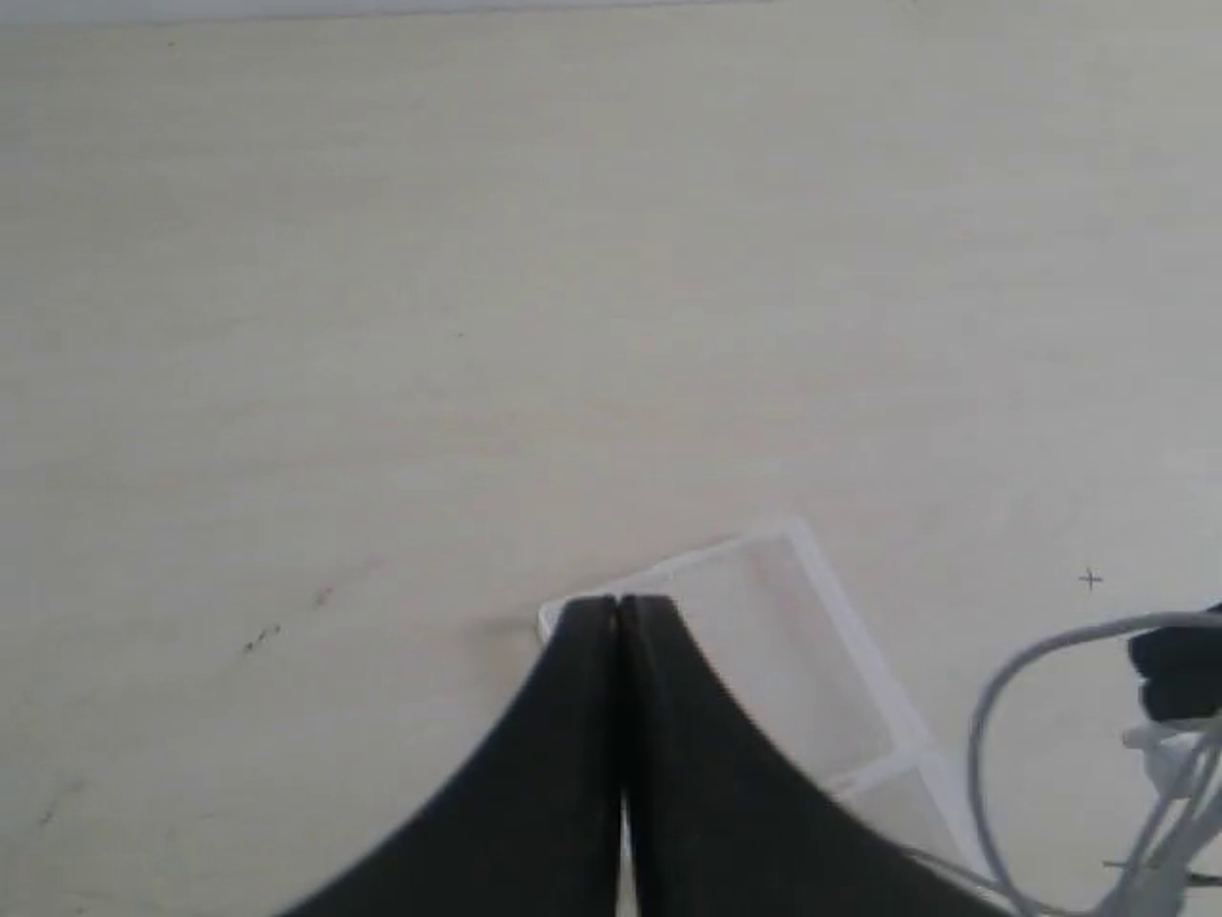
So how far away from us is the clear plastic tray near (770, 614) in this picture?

Roughly 36.1 centimeters.

